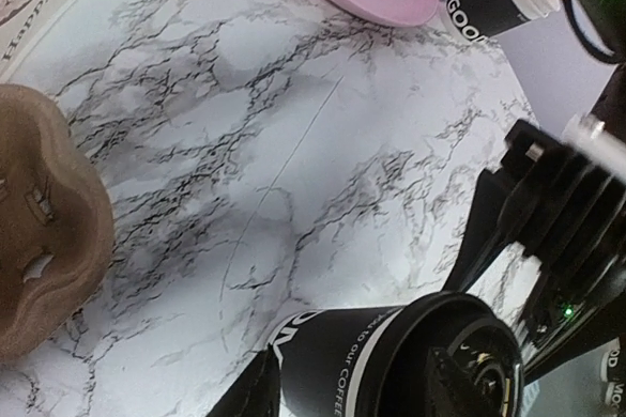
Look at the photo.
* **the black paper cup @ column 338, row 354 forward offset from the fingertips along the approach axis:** 3 centimeters
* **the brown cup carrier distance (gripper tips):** 16 centimeters
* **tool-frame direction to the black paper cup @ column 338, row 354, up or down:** down
